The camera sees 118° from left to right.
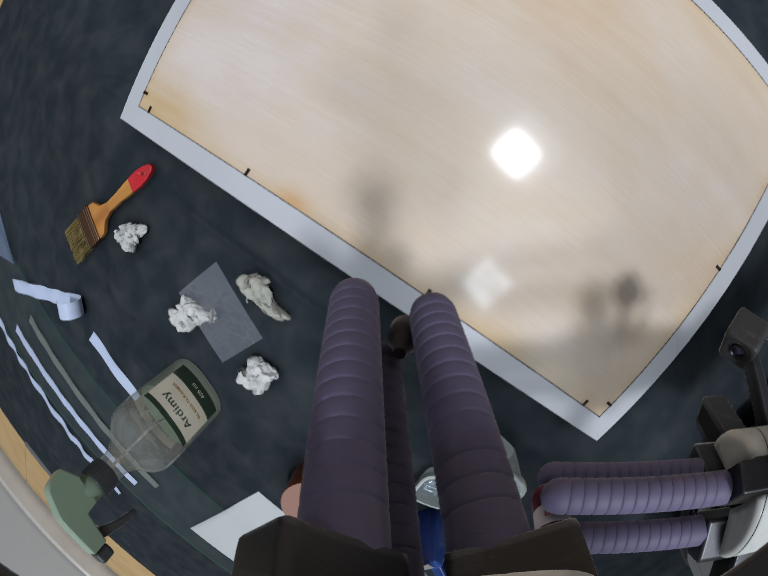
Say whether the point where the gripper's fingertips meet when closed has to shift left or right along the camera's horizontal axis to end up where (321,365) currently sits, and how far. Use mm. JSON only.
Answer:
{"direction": "left", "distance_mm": 17}

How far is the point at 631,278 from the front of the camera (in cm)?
27.8

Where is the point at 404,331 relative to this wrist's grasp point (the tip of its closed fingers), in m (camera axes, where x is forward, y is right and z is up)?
(-0.009, 0.006, -0.005)

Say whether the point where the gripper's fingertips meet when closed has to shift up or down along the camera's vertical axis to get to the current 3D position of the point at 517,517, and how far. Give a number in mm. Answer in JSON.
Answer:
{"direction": "down", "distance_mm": 32}

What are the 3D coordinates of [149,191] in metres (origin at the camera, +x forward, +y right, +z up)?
(0.359, -0.267, 0.110)

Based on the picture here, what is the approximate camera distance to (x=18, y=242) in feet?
1.446

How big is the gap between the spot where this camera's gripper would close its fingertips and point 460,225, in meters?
0.176

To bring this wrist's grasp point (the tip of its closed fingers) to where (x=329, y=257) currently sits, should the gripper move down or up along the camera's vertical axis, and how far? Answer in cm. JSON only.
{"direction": "up", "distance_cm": 3.7}

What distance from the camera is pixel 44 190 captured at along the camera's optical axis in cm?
39.4

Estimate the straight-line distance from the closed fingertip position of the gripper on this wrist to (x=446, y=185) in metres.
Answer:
0.179

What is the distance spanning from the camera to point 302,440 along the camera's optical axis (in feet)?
1.378

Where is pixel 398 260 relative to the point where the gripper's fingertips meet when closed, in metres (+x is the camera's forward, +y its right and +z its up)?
(0.171, 0.011, 0.033)

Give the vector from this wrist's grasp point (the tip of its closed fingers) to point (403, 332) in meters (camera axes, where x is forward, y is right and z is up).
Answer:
(-0.009, 0.005, -0.005)

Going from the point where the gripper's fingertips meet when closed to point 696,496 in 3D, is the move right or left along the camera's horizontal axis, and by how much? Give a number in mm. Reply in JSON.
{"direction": "right", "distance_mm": 132}

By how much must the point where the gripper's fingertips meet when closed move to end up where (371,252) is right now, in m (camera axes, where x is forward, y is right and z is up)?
(0.173, -0.012, 0.040)

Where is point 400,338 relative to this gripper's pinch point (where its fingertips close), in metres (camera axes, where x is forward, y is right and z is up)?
(-0.012, 0.004, -0.007)

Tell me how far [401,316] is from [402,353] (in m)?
0.020

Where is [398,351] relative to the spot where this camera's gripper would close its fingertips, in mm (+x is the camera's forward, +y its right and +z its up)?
(-16, 3, -11)
